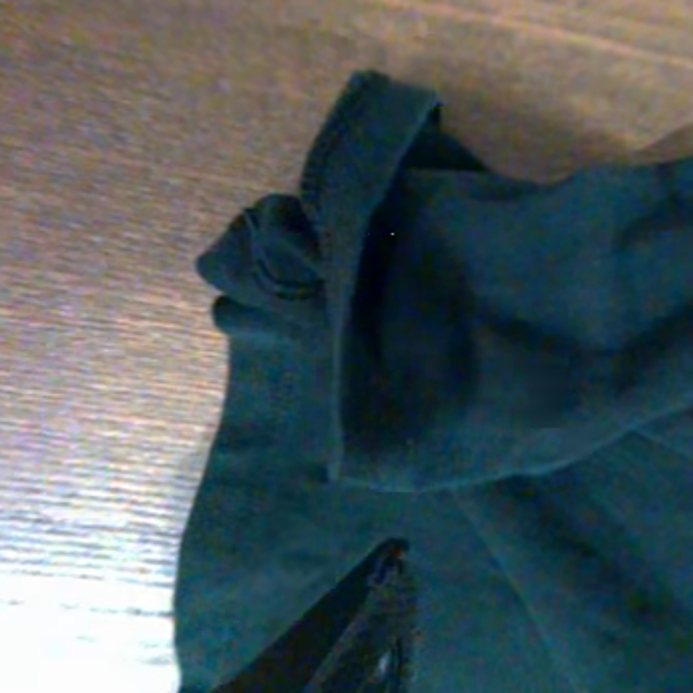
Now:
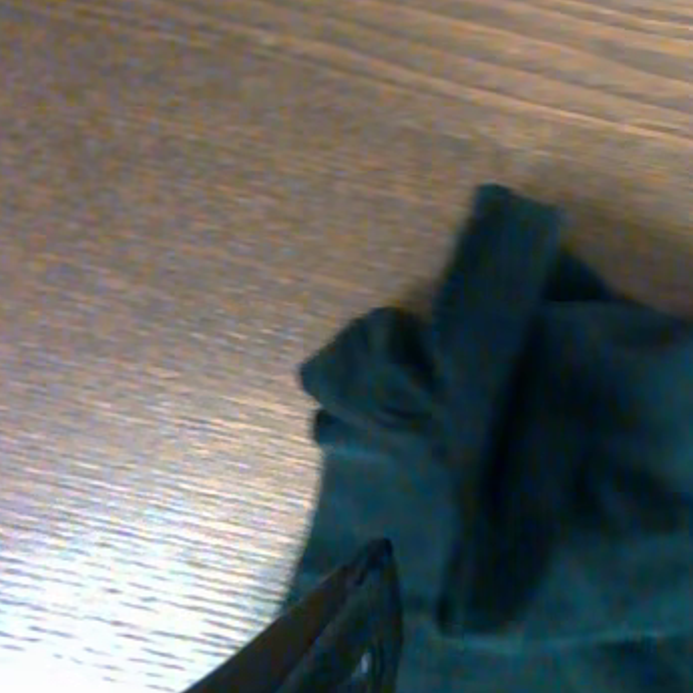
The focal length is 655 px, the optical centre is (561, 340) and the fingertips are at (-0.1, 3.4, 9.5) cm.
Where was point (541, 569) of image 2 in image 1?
[429, 415]
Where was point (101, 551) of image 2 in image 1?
[17, 453]
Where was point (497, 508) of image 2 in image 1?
[379, 356]
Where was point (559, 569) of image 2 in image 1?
[445, 414]
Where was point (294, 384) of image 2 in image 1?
[194, 280]
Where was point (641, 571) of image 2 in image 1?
[521, 412]
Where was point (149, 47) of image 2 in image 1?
out of view
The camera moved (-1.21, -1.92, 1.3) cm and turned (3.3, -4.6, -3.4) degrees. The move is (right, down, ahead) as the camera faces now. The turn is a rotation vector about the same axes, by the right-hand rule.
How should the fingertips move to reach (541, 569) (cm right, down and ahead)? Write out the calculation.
In image 1: (429, 415)
Lens distortion: small
Without the rotation = (429, 415) rotated by (-3.3, 4.6, 3.4) degrees = (477, 446)
Parallax in y = 446 - 569 = -123 px
Pixels from centre = 446 - 340 = 106 px
Depth = (focal length * move down - pixels from centre * move ahead) / parallax = (655 * (-1.92) - 106 * 1.3) / (-123) = (-1257.6 - 137.8) / (-123) = -1395.4 / (-123) = 11.3 cm
Right of the camera = (x - centre x) * depth / focal length = (541 - 561) * 11.3 / 655 = -0.3 cm
Down from the camera = (y - centre y) * depth / focal length = (569 - 340) * 11.3 / 655 = 4.0 cm
Offset = (right, down, depth) - fingertips = (-0.3, 4.0, 11.3) - (-0.1, 3.4, 9.5) = (-0.2, 0.6, 1.8) cm
If I closed now, would that point be between the fingertips? maybe
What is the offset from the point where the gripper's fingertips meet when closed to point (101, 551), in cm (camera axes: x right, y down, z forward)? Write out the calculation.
In image 1: (17, 453)
Lens distortion: small
Without the rotation = (17, 453) rotated by (-3.3, 4.6, 3.4) degrees = (89, 455)
Parallax in y = 455 - 551 = -96 px
Pixels from centre = 455 - 340 = 115 px
Depth = (focal length * move down - pixels from centre * move ahead) / parallax = (655 * (-1.92) - 115 * 1.3) / (-96) = (-1257.6 - 149.5) / (-96) = -1407.1 / (-96) = 14.7 cm
Right of the camera ≈ -10.5 cm
Down from the camera ≈ 4.8 cm
Offset = (right, down, depth) - fingertips = (-10.5, 4.8, 14.7) - (-0.1, 3.4, 9.5) = (-10.4, 1.4, 5.2) cm
If I closed now, would that point be between the fingertips? no
